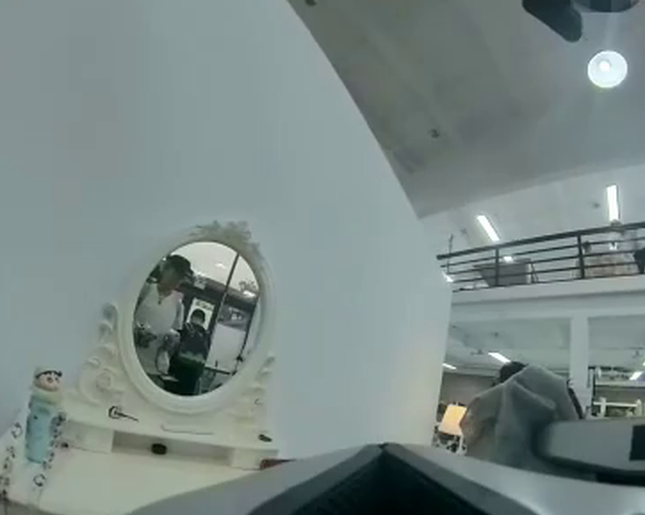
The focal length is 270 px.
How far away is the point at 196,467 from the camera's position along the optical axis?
687 mm

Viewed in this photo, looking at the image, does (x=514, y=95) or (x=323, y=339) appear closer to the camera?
(x=323, y=339)

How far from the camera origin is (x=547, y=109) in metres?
3.264

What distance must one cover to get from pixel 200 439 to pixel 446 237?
557.9cm

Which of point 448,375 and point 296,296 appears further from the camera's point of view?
point 448,375

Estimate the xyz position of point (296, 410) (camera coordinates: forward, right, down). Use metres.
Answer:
(1.046, -0.132, 0.652)

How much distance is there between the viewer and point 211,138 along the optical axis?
108.4cm

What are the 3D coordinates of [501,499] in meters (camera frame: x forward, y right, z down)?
(0.043, 0.046, 0.063)

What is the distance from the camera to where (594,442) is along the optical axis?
0.241 feet

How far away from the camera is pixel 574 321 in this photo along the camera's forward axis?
7.841 ft

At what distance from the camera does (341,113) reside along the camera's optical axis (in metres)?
1.616

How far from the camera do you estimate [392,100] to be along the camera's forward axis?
4.391m

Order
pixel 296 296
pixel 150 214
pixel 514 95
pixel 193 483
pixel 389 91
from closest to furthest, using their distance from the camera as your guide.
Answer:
pixel 193 483
pixel 150 214
pixel 296 296
pixel 514 95
pixel 389 91

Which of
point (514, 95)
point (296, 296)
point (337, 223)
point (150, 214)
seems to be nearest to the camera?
point (150, 214)

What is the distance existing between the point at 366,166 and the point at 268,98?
2.235 ft

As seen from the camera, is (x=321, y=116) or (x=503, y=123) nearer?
(x=321, y=116)

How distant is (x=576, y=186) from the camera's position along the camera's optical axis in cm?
351.8

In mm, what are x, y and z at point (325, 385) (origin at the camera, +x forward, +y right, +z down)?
(1161, -1, 593)

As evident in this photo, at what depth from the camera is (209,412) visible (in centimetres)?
85.5

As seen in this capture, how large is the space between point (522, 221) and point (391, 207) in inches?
167.88

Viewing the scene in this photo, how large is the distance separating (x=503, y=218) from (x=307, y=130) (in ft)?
15.545

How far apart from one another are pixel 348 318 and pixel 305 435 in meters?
0.607

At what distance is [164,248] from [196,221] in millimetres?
152
